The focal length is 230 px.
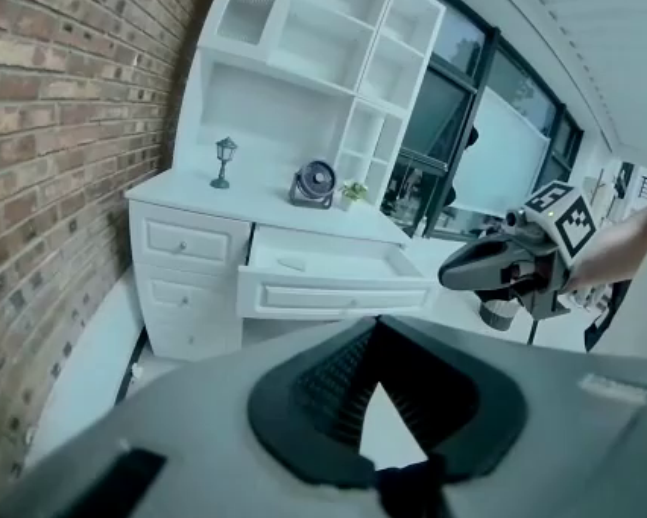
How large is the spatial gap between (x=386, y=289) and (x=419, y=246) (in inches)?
60.05

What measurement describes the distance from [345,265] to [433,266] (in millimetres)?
1386

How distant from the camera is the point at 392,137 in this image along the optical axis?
3.387ft

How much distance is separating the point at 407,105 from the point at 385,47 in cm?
34.0

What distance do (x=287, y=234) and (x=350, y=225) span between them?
0.819 feet

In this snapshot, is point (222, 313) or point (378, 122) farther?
point (378, 122)

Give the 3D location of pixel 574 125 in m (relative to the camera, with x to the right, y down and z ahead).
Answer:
(3.905, -1.910, 1.837)

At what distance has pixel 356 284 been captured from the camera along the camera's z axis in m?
0.604

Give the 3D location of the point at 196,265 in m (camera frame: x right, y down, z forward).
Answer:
(-0.428, 0.032, 0.762)

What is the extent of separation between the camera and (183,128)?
32.54 inches

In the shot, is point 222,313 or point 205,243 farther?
point 222,313

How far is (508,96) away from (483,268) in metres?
2.761

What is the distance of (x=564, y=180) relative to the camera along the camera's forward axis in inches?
90.74

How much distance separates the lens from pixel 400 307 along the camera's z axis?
2.300ft

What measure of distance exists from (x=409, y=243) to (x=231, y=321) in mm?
784

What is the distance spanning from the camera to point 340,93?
34.90 inches

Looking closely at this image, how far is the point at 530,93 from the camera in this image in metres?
1.521

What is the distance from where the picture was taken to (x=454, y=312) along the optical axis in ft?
5.940

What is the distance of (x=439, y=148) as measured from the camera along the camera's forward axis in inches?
66.84

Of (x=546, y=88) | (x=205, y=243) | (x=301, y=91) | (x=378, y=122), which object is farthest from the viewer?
(x=546, y=88)

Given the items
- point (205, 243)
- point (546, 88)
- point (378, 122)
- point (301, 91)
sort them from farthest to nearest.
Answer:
1. point (546, 88)
2. point (378, 122)
3. point (301, 91)
4. point (205, 243)

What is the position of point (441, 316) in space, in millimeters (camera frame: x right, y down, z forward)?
(928, 503, 1721)

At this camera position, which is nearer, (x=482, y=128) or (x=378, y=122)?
(x=378, y=122)
